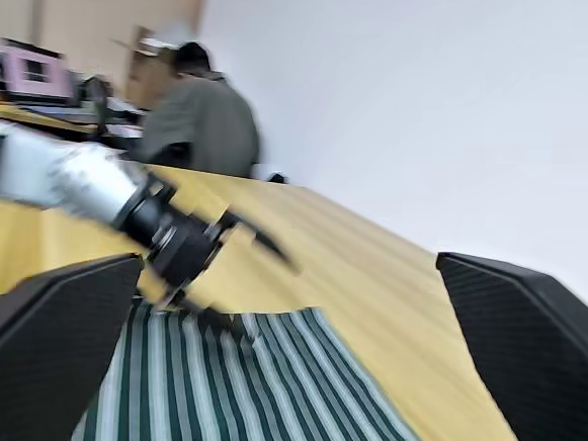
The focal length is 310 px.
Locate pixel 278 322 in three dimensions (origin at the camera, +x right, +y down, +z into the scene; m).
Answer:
(-0.019, 0.130, 0.388)

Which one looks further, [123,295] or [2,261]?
[2,261]

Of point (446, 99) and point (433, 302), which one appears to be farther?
point (446, 99)

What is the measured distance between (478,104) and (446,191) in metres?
0.203

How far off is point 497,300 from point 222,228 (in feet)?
0.784

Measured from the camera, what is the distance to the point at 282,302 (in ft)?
1.417

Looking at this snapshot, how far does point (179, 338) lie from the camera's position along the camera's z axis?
0.315 meters

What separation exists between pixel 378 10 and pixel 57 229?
3.223 ft

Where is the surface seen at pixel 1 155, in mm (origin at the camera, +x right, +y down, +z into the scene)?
(-225, -50, 234)

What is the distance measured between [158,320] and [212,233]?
136 millimetres

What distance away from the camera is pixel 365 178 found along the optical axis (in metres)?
0.956

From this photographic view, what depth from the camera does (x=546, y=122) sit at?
0.611 m

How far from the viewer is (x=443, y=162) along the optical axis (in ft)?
2.522

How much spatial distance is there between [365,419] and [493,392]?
0.262 m

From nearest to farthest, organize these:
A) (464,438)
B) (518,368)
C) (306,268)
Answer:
(518,368), (464,438), (306,268)

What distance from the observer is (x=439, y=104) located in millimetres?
779

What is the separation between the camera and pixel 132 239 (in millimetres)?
267

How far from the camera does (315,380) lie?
30.9 centimetres

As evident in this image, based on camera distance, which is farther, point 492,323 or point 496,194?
point 496,194

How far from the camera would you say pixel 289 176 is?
124.5 centimetres

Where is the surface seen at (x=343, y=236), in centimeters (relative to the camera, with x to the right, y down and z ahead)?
(12.5, 4.0, 77.0)

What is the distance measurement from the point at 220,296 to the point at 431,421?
0.277 metres

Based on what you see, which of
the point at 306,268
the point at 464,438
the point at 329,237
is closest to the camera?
the point at 464,438
